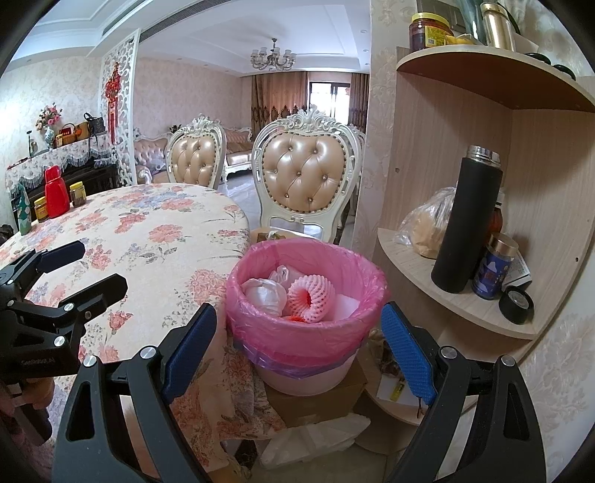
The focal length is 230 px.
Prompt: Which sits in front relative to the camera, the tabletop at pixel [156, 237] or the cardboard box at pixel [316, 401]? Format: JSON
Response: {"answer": "cardboard box"}

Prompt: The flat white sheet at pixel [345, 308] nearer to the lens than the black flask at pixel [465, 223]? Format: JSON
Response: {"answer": false}

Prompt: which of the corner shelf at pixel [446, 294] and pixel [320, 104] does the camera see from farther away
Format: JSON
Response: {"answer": "pixel [320, 104]"}

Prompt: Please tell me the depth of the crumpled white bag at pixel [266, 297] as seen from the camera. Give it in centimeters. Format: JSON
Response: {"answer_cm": 34.2}

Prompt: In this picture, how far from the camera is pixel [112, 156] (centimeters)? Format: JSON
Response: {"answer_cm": 200.0}

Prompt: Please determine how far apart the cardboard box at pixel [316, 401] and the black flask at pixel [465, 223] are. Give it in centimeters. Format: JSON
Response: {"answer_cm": 41.7}

